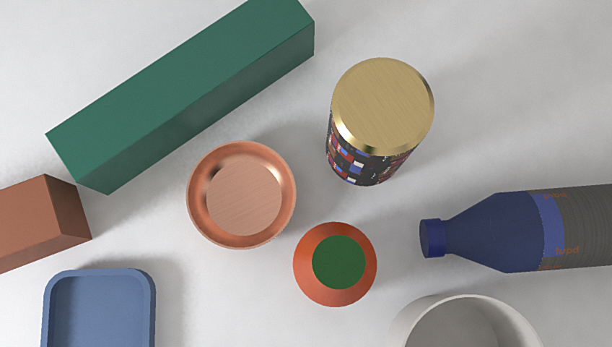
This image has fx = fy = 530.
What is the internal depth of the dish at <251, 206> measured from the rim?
Around 2.1 cm.
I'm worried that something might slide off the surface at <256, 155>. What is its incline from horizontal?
Around 50°.
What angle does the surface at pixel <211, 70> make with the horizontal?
Around 0°.
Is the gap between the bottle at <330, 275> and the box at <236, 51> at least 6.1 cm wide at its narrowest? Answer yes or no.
Yes.
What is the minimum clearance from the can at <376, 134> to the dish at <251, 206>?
Around 3.3 cm.
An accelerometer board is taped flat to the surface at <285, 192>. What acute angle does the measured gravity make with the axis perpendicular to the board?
Around 44°.
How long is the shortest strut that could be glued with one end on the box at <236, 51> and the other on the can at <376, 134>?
Around 6.1 cm.
